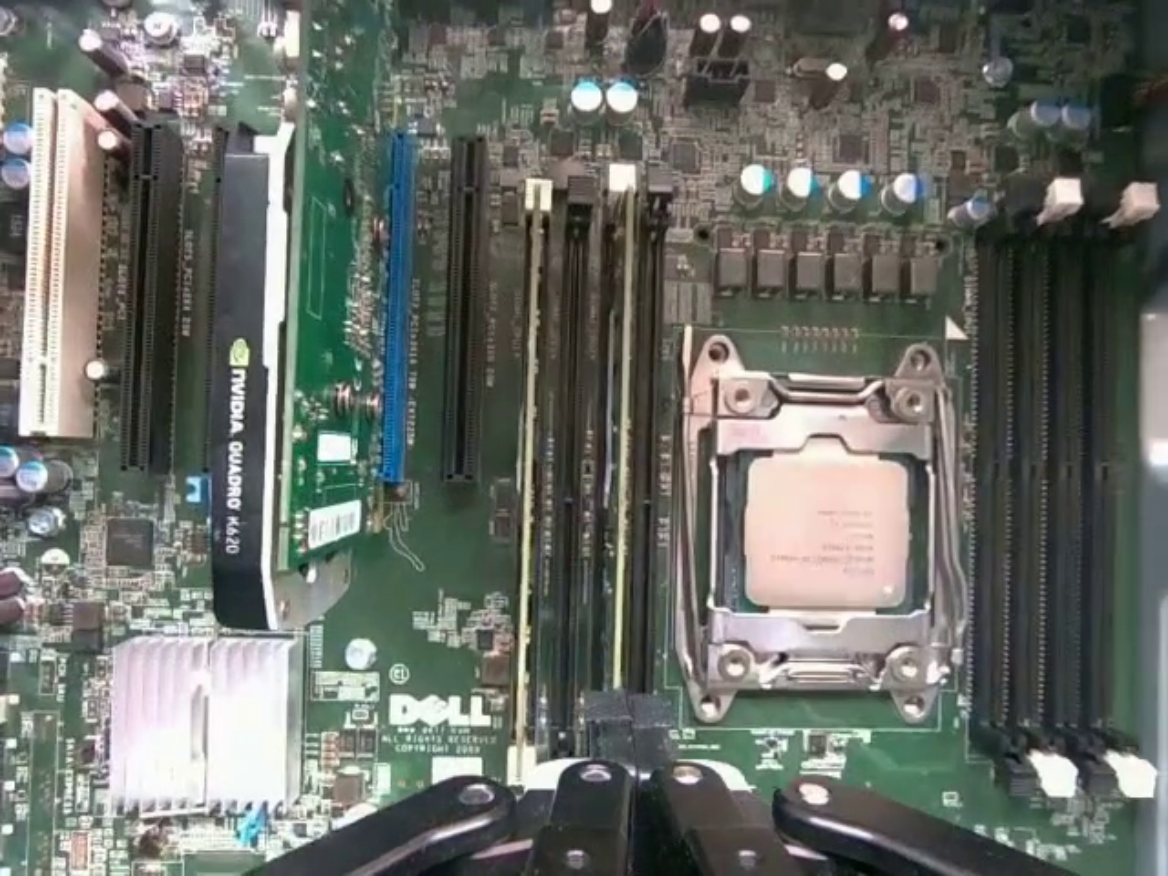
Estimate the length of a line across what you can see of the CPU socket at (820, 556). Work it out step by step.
True size ≈ 8.4 cm
Endpoints: (818, 690), (824, 375)
Size in the image = √((824 - 818)² + (690 - 375)²) = 315 px
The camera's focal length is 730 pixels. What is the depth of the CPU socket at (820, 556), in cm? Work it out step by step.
Depth = focal length · true size / size in the image = 730 · 8.4 / 315 = 19.5 cm
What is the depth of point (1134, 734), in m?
0.194
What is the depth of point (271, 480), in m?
0.122
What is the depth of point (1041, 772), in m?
0.181
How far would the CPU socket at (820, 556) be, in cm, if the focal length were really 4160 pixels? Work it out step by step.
Depth = focal length · true size / size in the image = 4160 · 8.4 / 315 = 110.9 cm
